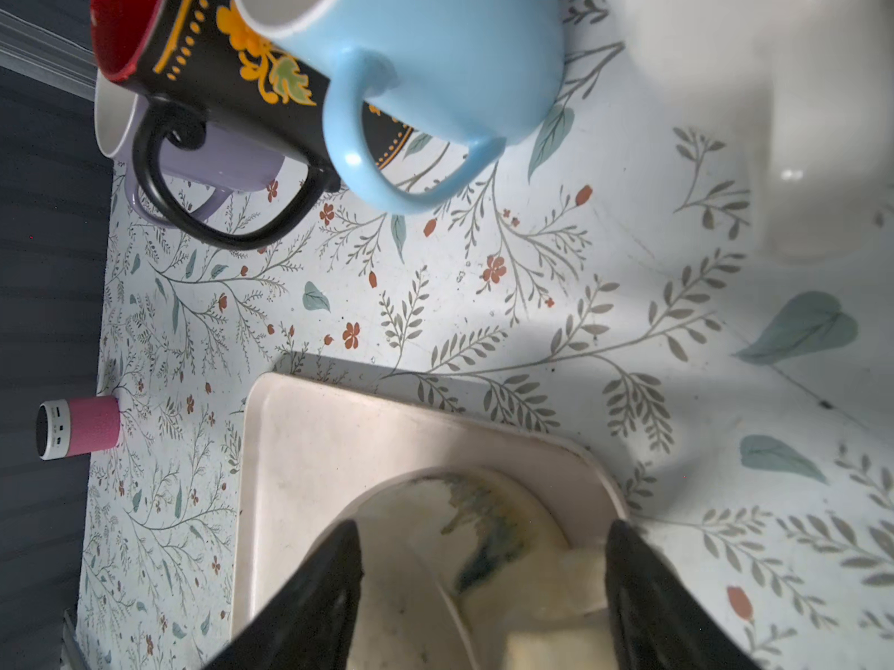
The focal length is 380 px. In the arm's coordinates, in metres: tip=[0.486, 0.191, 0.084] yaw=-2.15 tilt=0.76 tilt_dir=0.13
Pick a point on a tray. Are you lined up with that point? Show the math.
Tray: pixel (330, 443)
Spot straight below the gripper: (574, 478)
Gap right in the image ≈ -0.157 m
Gap up in the image ≈ -0.005 m (measured in the arm's xy plane; from this camera angle, the point appears above the landing spot)
Image right, in the arm's axes = (cos(yaw), sin(yaw)) = (cos(-2.15), sin(-2.15)) = (-0.547, -0.837)
Image up, in the arm's axes = (-sin(yaw), cos(yaw)) = (0.837, -0.547)
Move = gap right × image right + gap up × image up = -0.157 × (-0.547, -0.837) + (-0.005) × (0.837, -0.547) = (0.082, 0.134) m
New position = tip + move = (0.486, 0.191) + (0.082, 0.134) = (0.568, 0.325) m
Distance to move = √(0.082² + 0.134²) = 0.157 m
Lined up (within 0.02 m)? 0.157 ≥ 0.02, so no
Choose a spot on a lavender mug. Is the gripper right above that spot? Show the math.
Lavender mug: pixel (233, 163)
Spot straight below the gripper: (574, 478)
Gap right in the image ≈ -0.224 m
Gap up in the image ≈ 0.165 m
Image right, in the arm's axes = (cos(yaw), sin(yaw)) = (cos(-2.15), sin(-2.15)) = (-0.547, -0.837)
Image up, in the arm's axes = (-sin(yaw), cos(yaw)) = (0.837, -0.547)
Move = gap right × image right + gap up × image up = -0.224 × (-0.547, -0.837) + 0.165 × (0.837, -0.547) = (0.261, 0.097) m
New position = tip + move = (0.486, 0.191) + (0.261, 0.097) = (0.747, 0.288) m
Distance to move = √(0.261² + 0.097²) = 0.278 m
Lined up (within 0.02 m)? 0.278 ≥ 0.02, so no
